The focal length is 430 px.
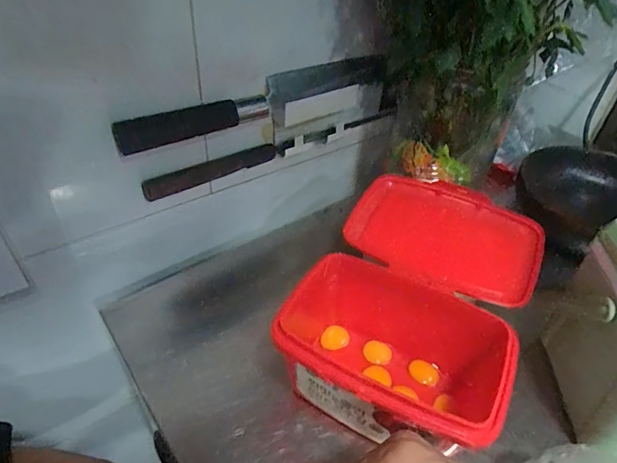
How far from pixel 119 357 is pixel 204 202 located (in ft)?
0.757

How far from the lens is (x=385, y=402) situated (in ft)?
0.889

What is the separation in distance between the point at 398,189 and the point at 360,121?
0.132 m

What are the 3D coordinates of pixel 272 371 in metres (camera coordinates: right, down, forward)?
(-0.055, 0.213, 0.652)

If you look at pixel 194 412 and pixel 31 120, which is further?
pixel 194 412

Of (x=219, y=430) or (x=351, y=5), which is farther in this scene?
(x=219, y=430)

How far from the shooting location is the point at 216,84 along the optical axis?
1.616 feet

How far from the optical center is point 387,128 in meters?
0.564

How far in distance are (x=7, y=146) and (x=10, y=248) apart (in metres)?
0.089

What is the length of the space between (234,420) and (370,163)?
433 millimetres

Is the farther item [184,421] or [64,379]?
[184,421]

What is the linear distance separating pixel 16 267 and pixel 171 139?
17.8cm

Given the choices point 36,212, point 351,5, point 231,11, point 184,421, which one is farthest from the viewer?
point 184,421

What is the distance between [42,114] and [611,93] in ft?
2.598

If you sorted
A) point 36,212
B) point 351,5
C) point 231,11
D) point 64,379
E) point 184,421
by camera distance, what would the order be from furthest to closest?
1. point 184,421
2. point 64,379
3. point 351,5
4. point 36,212
5. point 231,11

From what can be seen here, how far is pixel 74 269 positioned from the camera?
41.9cm

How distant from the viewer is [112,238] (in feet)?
1.383

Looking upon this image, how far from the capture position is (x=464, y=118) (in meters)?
0.455

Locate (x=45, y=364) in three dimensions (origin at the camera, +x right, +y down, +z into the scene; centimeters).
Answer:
(-28.7, 14.6, 46.8)

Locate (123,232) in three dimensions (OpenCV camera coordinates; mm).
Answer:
(-183, 1, 422)

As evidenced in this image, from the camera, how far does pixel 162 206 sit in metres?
0.424

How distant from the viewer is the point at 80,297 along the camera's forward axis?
44.3 centimetres

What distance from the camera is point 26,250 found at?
38.0 cm
